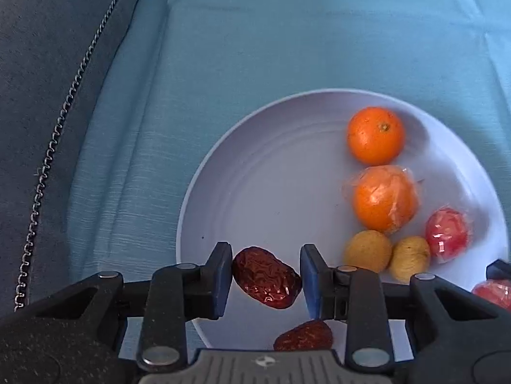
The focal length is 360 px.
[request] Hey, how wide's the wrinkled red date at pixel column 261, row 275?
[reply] 0.7 inches
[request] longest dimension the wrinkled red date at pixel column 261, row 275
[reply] 1.1 inches
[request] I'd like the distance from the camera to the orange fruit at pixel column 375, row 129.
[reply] 8.5 inches
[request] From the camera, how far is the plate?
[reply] 8.7 inches
